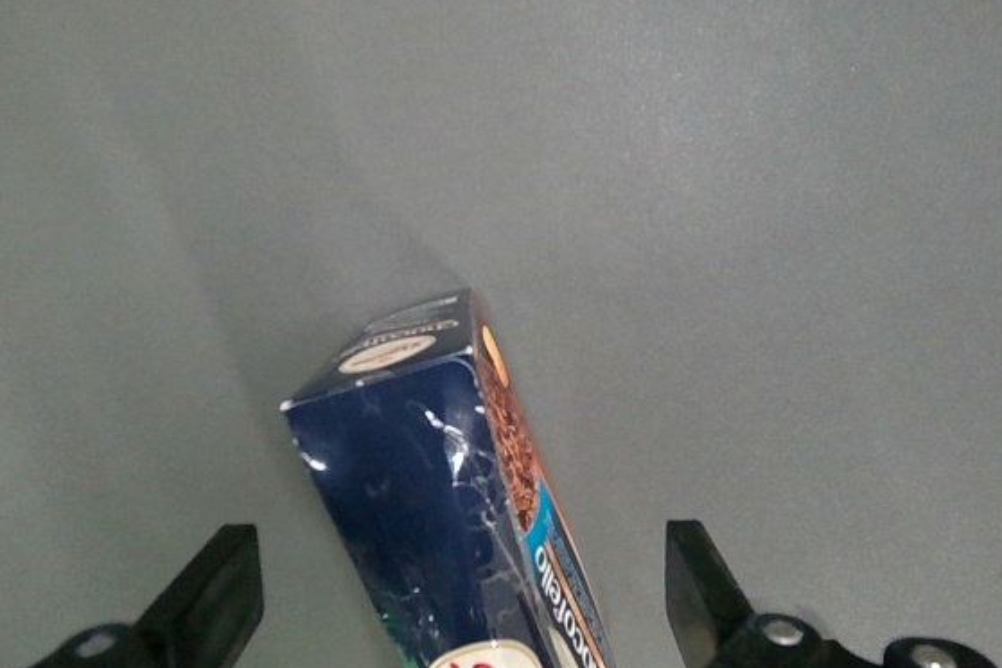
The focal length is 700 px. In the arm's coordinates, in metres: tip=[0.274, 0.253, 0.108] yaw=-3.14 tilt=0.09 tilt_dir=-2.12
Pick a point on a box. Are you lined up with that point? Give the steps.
Box: pixel (449, 489)
Going straight down, the gripper lands at: (456, 523)
Error right in the picture: about 0.000 m
Error up in the picture: about 0.019 m
Picture right, in the arm's axes = (cos(yaw), sin(yaw)) = (cos(-3.14), sin(-3.14)) = (-1.000, -0.002)
Picture up, in the arm's axes = (-sin(yaw), cos(yaw)) = (0.002, -1.000)
Move = error right * picture right + error up * picture up = 0.000 * (-1.000, -0.002) + 0.019 * (0.002, -1.000) = (0.000, -0.019) m
New position = tip + move = (0.274, 0.253) + (0.000, -0.019) = (0.274, 0.234) m
Distance to move = sqrt(0.000^2 + (-0.019)^2) = 0.019 m
Lined up (within 0.02 m)? 0.019 < 0.02, so yes
